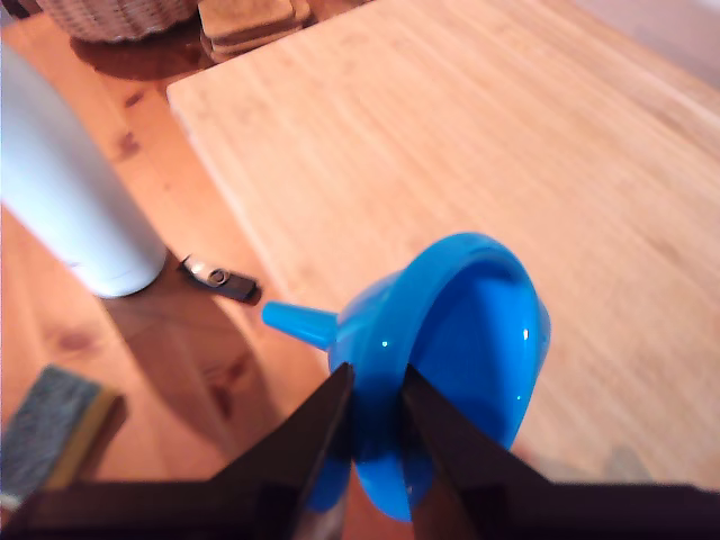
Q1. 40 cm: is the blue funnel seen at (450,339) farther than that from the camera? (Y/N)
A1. N

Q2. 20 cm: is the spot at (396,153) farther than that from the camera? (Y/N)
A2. Y

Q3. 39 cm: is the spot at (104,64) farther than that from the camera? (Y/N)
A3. Y

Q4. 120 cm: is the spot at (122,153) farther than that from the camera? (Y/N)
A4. N

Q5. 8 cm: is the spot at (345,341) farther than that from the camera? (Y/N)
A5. Y

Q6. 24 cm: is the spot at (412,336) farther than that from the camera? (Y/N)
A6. N

